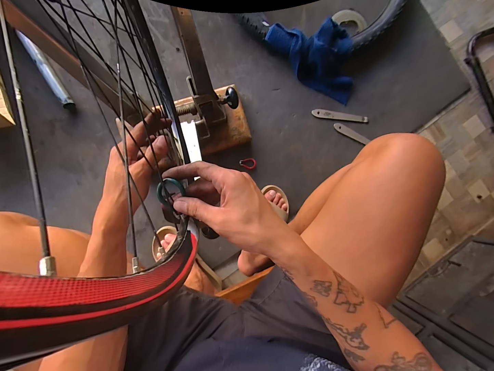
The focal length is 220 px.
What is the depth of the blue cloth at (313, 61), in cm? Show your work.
Edges: (275, 23), (346, 104)
Real size across the line of sight ≈ 34.8 cm
Size in the image = √((346 − 275)² + (104 − 23)²) = 108 px
Depth = focal length × real size ÷ size in the image = 220 × 34.8 ÷ 108 = 70.9 cm
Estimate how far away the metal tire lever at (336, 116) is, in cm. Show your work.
Edges: (311, 112), (368, 119)
Real size across the line of sight ≈ 19.7 cm
Size in the image = √((368 − 311)² + (119 − 112)²) = 57 px
Depth = focal length × real size ÷ size in the image = 220 × 19.7 ÷ 57 = 76.0 cm
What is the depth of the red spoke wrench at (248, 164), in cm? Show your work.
Edges: (239, 163), (256, 163)
Real size across the line of sight ≈ 5.7 cm
Size in the image = 256 − 239 = 17 px
Depth = focal length × real size ÷ size in the image = 220 × 5.7 ÷ 17 = 73.8 cm
